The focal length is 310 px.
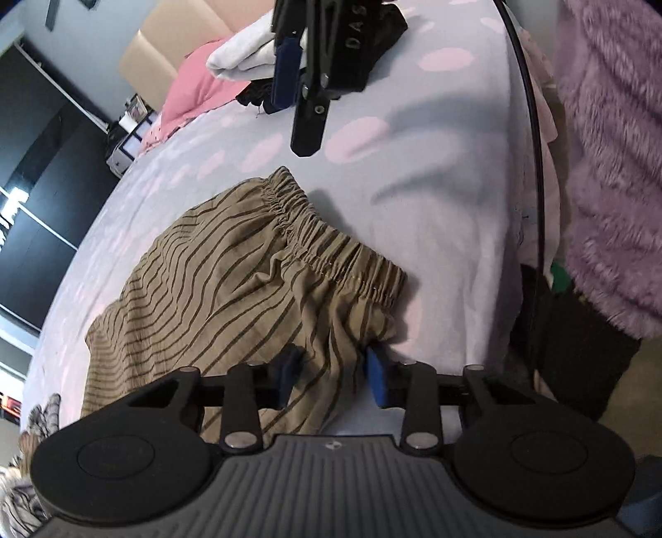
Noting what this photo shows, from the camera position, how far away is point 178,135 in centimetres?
87.8

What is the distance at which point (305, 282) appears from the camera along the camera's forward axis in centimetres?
16.0

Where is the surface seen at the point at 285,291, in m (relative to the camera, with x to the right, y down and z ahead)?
(-0.027, 0.008, 0.172)

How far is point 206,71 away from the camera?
77.1 centimetres

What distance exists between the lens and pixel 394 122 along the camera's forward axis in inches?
10.54

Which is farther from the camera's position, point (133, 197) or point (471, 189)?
point (133, 197)

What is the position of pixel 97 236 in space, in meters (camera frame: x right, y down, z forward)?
(-0.870, -0.148, 0.889)

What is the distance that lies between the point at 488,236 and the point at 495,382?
0.11 meters

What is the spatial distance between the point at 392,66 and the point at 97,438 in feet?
1.50

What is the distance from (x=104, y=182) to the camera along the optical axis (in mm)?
1904

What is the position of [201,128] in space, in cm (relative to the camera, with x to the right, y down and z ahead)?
(-35.2, -39.5, 70.2)

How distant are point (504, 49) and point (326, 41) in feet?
1.04

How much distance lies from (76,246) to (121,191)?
4.494ft

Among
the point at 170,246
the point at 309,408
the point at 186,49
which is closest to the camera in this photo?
the point at 309,408

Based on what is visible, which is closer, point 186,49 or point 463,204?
point 463,204

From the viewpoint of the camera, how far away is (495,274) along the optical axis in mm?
151

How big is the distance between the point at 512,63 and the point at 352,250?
315 millimetres

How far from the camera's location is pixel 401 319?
16.7 centimetres

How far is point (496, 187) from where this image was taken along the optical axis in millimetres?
177

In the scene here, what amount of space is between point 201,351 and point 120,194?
122.6 centimetres

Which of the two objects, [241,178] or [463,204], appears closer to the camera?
[463,204]

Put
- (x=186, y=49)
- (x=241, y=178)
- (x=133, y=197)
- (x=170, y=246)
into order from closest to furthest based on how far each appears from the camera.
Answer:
1. (x=170, y=246)
2. (x=241, y=178)
3. (x=133, y=197)
4. (x=186, y=49)

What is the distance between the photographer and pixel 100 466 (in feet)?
0.13
